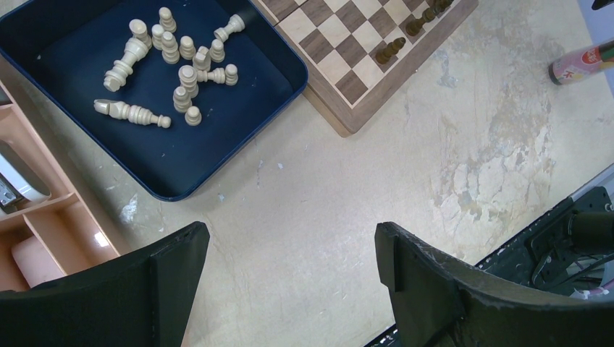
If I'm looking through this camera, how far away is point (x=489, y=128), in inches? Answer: about 17.9 in
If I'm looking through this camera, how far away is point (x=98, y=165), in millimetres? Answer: about 287 mm
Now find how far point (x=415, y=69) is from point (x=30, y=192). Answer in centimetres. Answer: about 40.0 cm
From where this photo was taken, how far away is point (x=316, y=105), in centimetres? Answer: about 35.9 cm
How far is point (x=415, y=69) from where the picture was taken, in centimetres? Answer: about 38.7 cm
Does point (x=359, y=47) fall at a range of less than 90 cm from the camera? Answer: yes
